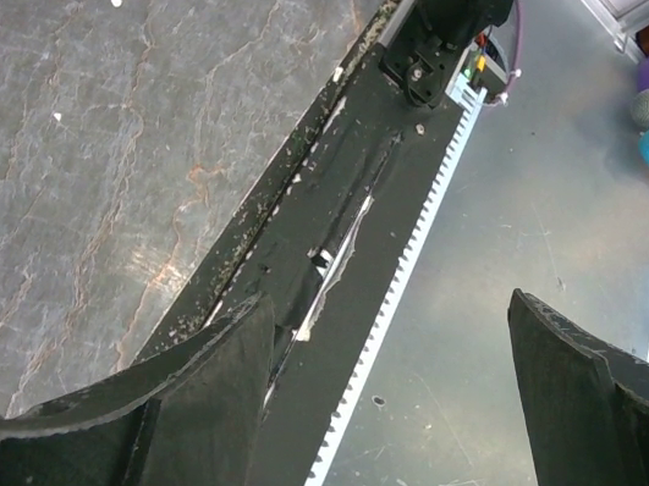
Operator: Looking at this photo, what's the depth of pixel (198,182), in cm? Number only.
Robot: 39.0
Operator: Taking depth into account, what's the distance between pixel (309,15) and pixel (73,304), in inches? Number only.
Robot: 11.9
